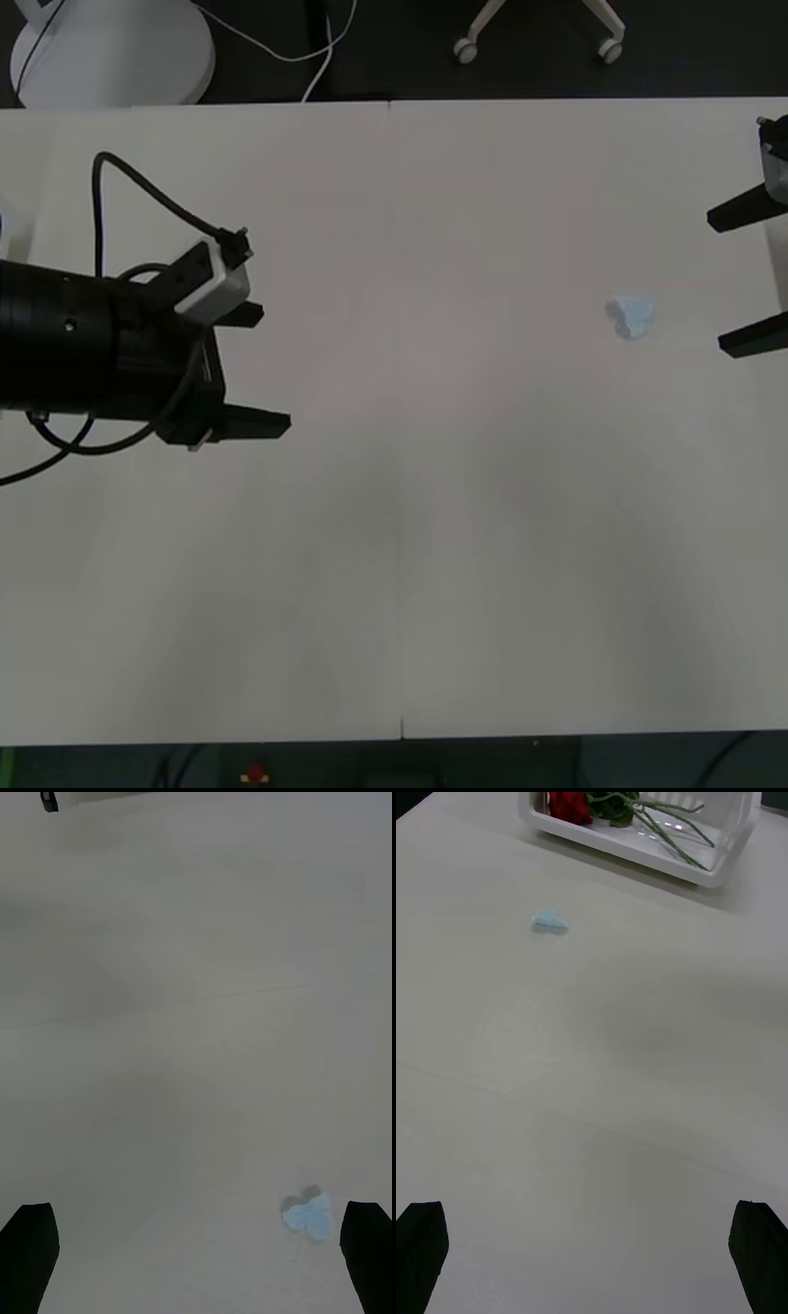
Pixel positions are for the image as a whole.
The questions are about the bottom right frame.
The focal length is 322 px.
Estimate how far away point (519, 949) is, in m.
0.425
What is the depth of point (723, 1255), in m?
0.280
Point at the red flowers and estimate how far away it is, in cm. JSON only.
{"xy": [568, 806], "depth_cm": 52.3}
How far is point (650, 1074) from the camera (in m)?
0.360
